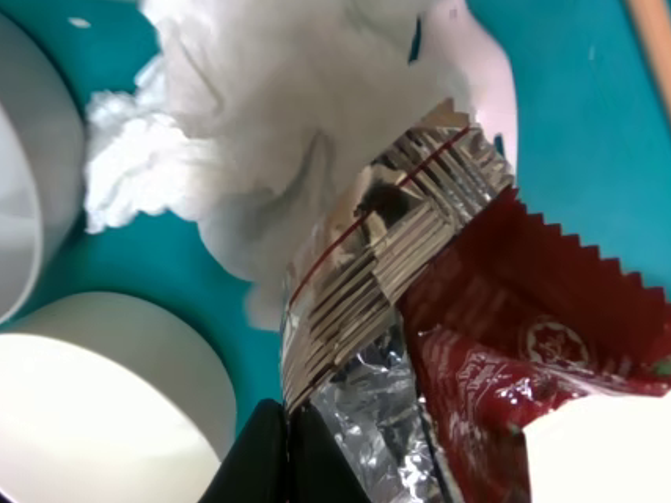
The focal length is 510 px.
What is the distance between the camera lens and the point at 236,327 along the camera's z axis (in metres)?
0.20

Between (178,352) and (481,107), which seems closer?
(481,107)

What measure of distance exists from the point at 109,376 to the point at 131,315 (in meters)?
0.06

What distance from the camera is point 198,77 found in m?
0.12

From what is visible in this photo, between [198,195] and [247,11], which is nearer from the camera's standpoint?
[247,11]

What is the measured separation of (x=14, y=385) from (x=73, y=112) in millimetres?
131

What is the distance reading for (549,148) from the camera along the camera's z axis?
0.16 metres

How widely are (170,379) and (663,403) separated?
0.17 m

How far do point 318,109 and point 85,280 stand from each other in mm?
135

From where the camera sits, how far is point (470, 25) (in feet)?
0.46

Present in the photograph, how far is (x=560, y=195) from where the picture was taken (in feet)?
0.54

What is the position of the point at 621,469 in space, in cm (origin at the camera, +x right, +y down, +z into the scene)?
(11.1, 8.5, 21.2)

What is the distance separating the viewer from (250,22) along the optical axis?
11.7cm

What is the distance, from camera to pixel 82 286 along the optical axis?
0.20m

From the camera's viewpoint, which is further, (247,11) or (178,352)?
(178,352)

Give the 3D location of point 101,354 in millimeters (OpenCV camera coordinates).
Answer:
(-75, 33, 157)

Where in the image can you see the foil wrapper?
[414,274]

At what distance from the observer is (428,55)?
5.57 inches
